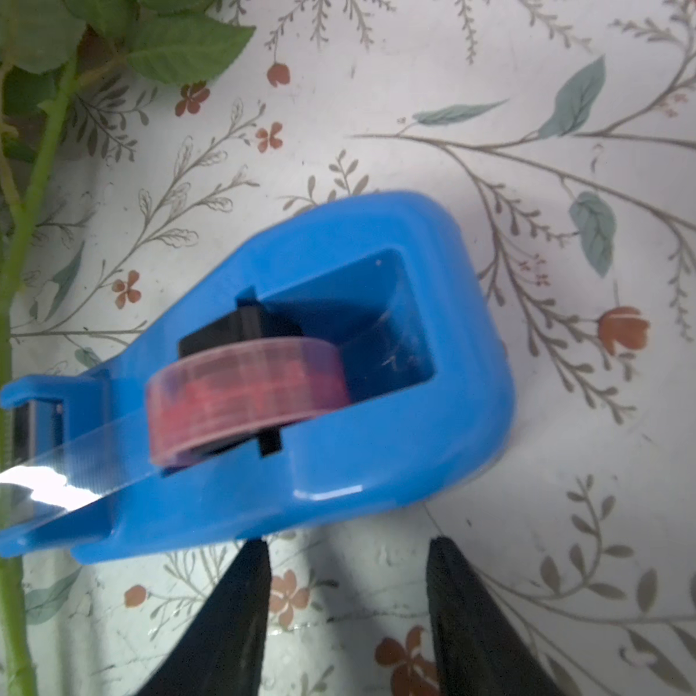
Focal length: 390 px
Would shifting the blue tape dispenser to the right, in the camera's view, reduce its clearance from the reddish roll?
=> No
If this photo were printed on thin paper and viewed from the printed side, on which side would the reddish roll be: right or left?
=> Left
